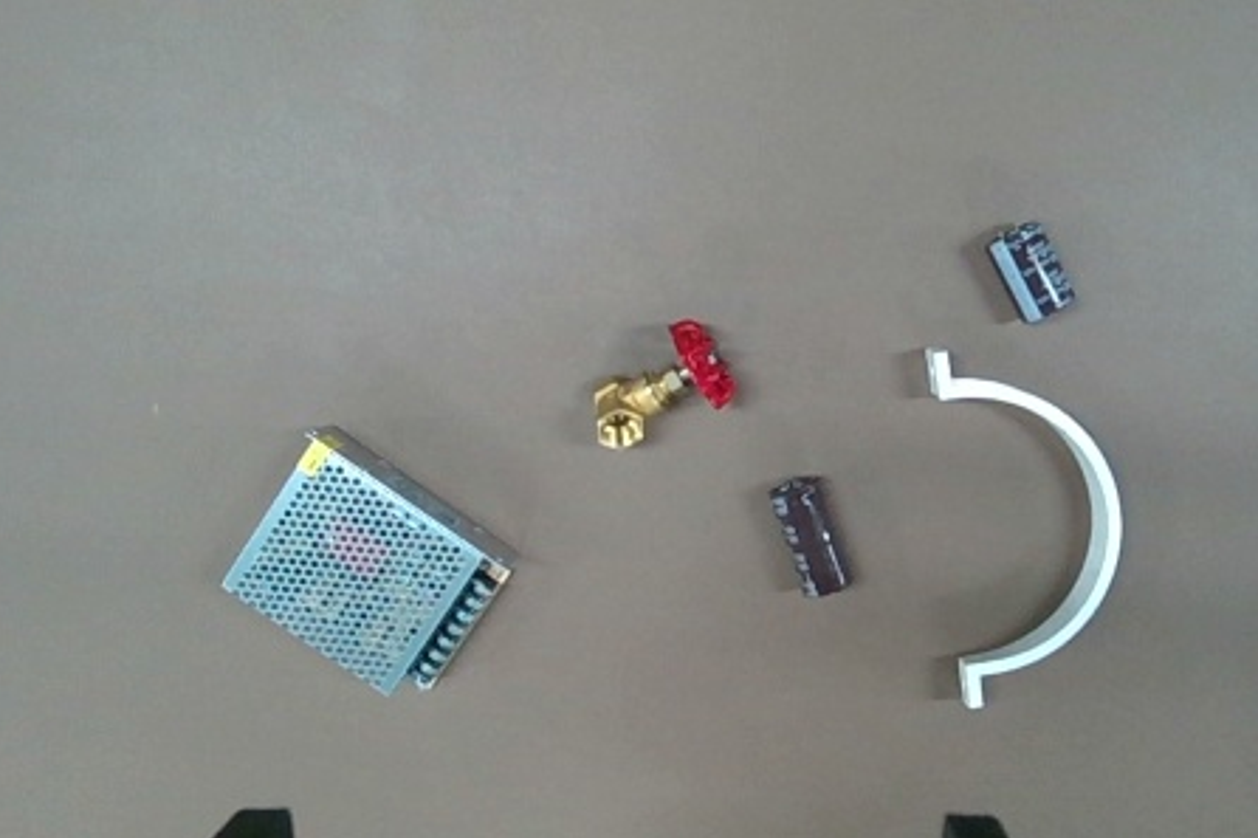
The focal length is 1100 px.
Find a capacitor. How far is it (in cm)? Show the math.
Location: (810, 540)
Edge pixels: (791, 477), (828, 592)
Size in pixels = sqrt((828 - 791)^2 + (592 - 477)^2) = 121 px
Physical size ≈ 6.7 cm
Depth = focal length * physical size / size in pixels = 1100 * 6.7 / 121 = 60.9 cm
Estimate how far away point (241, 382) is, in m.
0.61
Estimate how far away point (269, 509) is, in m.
0.62
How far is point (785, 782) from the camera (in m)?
0.64
